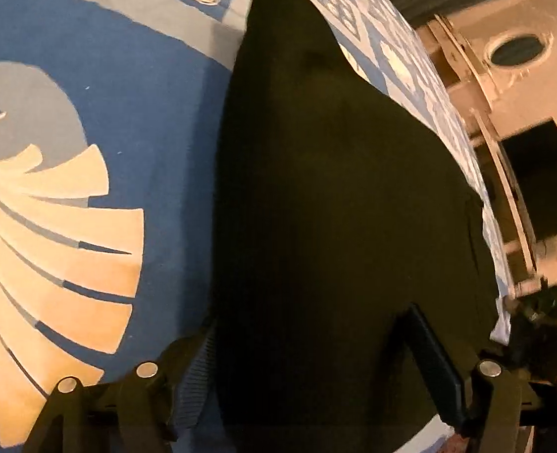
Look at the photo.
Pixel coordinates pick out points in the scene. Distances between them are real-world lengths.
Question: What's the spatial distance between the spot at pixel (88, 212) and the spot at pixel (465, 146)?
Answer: Approximately 39.9 in.

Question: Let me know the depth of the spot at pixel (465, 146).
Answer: The spot at pixel (465, 146) sits about 32.2 in away.

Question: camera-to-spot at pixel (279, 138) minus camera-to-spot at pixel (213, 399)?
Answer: 0.9 in.

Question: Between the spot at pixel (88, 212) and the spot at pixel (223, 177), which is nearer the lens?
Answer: The spot at pixel (88, 212) is nearer.

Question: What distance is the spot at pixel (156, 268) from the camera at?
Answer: Estimated at 4.0 in.

